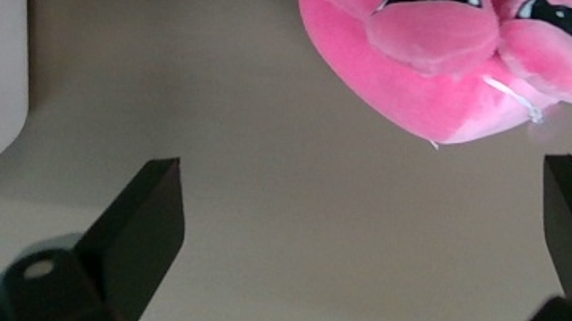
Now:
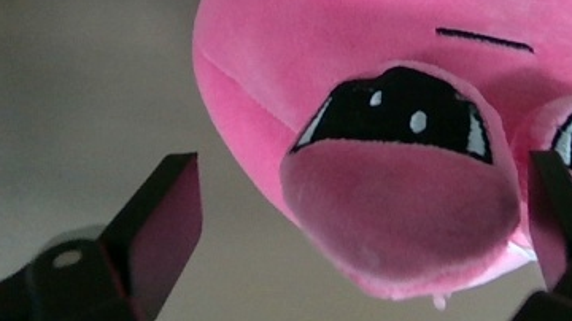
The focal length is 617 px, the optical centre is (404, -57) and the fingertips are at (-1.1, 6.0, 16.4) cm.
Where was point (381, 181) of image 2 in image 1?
[422, 16]
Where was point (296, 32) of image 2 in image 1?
out of view
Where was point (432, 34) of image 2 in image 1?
out of view
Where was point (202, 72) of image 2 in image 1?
[306, 4]
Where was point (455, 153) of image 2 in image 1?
[461, 3]
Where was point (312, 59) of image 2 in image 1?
out of view
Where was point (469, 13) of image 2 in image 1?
out of view
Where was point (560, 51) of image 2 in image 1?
out of view
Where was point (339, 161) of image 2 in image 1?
[399, 10]
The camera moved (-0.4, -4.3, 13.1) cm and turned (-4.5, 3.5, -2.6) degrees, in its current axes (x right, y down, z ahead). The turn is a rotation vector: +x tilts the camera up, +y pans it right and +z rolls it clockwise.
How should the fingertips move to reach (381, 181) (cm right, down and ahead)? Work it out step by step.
Match in image 1: (422, 16)
Lens distortion: small
Corrected for the turn = (422, 16) rotated by (4.5, -3.5, 2.6) degrees = (382, -33)
Parallax in y = -33 − 181 = -214 px
Pixels from centre = -33 − (-57) = 24 px
Depth = (focal length × move down − pixels from centre × move ahead) ÷ parallax = (617 × (-4.3) − 24 × 13.1) ÷ (-214) = (-2653.1 − 314.4) ÷ (-214) = -2967.5 ÷ (-214) = 13.9 cm
Right of the camera = (x − centre x) × depth ÷ focal length = (381 − 404) × 13.9 ÷ 617 = -0.5 cm
Down from the camera = (y − centre y) × depth ÷ focal length = (181 − (-57)) × 13.9 ÷ 617 = 5.4 cm
From the fingertips = (right, down, depth) − fingertips = (-0.5, 5.4, 13.9) − (-1.1, 6.0, 16.4) = (0.6, -0.6, -2.5) cm
Would the fingertips close on that exact spot? yes
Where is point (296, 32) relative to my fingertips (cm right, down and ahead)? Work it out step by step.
Match in image 1: out of view, so can't triangulate
Estimated depth ≈ 19.5 cm
Right of the camera = (x − centre x) × depth ÷ focal length = (296 − 404) × 19.5 ÷ 617 = -3.4 cm
Down from the camera = (y − centre y) × depth ÷ focal length = (32 − (-57)) × 19.5 ÷ 617 = 2.8 cm
From the fingertips = (right, down, depth) − fingertips = (-3.4, 2.8, 19.5) − (-1.1, 6.0, 16.4) = (-2.3, -3.2, 3.1) cm
Would the fingertips close on that exact spot? no
